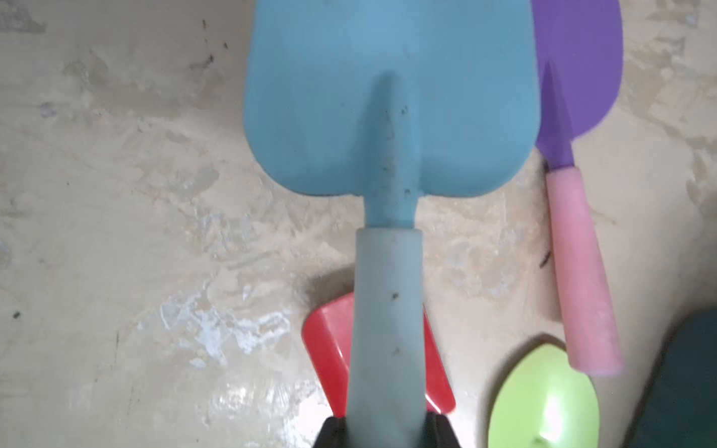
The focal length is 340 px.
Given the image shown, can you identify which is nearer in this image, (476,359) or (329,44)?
(329,44)

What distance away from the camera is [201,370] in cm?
18.7

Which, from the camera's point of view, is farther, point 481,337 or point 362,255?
point 481,337

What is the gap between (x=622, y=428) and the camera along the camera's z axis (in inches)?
7.94

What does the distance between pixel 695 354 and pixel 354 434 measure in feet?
0.714

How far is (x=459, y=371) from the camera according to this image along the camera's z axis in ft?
0.629

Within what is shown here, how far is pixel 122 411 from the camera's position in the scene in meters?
0.188

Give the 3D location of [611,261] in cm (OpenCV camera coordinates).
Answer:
(15.2, 2.1, 18.9)

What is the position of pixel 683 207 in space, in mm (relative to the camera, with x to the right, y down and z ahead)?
(196, -10, 188)

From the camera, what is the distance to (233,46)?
171mm

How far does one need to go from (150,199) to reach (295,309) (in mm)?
87

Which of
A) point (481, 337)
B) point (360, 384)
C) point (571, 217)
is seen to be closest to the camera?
point (360, 384)

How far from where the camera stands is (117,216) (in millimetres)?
178

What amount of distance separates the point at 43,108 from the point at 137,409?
0.146 meters

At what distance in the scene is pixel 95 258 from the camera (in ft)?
0.588

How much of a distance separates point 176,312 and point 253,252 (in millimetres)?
50

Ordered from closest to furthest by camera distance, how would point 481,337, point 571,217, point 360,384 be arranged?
point 360,384 < point 571,217 < point 481,337

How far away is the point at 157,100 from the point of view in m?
0.173

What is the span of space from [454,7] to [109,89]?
165 millimetres

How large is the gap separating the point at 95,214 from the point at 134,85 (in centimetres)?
6.1

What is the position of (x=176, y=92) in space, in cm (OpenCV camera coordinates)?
(-8.6, -5.8, 17.3)

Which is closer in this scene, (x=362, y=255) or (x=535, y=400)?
(x=362, y=255)

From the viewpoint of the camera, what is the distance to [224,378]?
0.616ft
